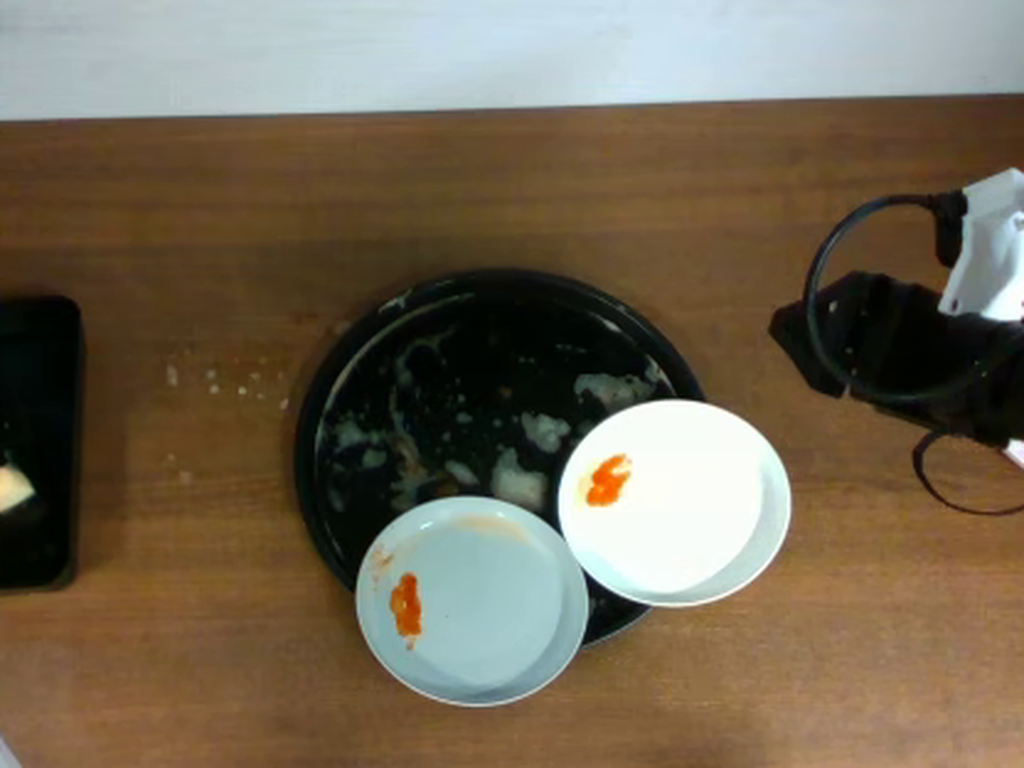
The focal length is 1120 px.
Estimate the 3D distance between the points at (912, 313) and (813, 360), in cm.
5.7
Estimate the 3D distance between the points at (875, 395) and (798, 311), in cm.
8.5
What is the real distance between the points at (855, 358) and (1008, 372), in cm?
7.7
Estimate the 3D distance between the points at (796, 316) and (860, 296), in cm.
6.0
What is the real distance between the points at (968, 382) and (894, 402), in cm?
4.0
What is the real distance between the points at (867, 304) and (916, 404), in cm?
6.0
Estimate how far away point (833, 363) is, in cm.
59.7
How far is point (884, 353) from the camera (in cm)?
57.5
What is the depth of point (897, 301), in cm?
57.4
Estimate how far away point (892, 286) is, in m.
0.580
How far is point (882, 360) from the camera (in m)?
0.576
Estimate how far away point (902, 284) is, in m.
0.576
